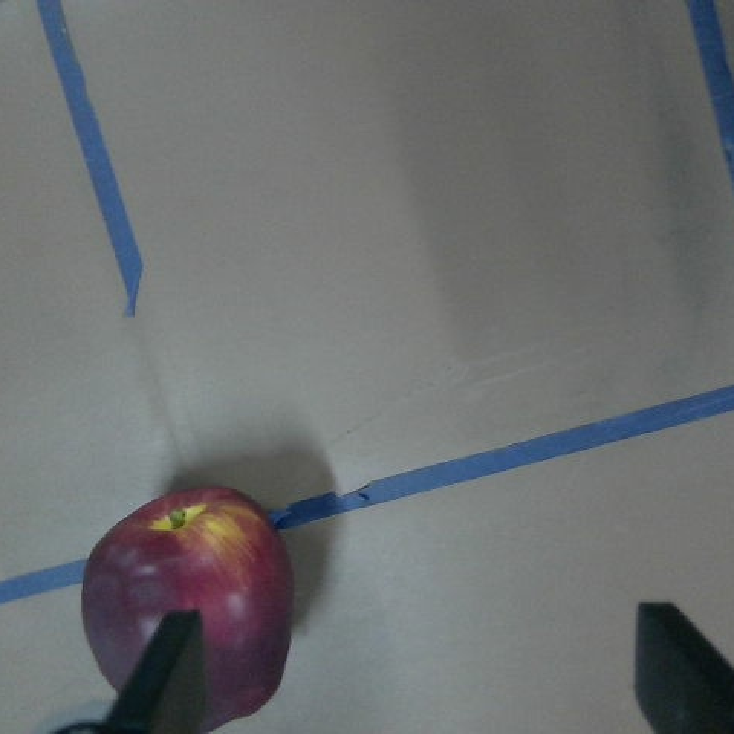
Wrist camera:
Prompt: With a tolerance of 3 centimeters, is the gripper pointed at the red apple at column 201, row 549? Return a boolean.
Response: false

